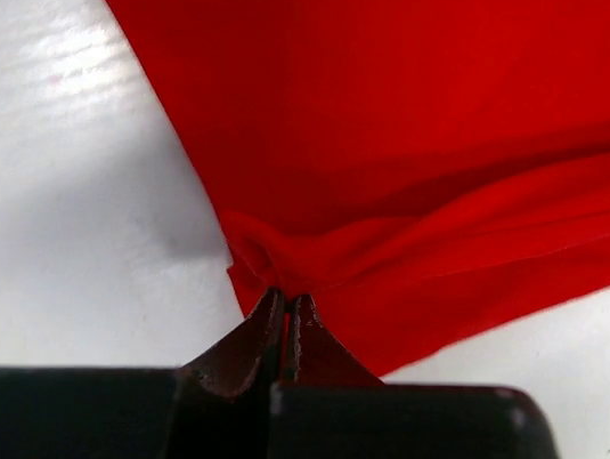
Input: What's the distance to the point at 420,156 from the camera position in centimeters? Leave out the unit.
Output: 18.1
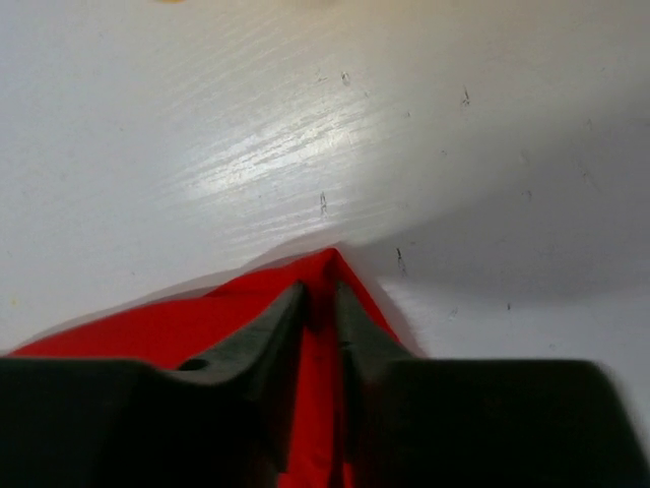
Input: What's the distance to the point at 230,299 from the camera position in centimeters? Leave out the unit.
Output: 17.5
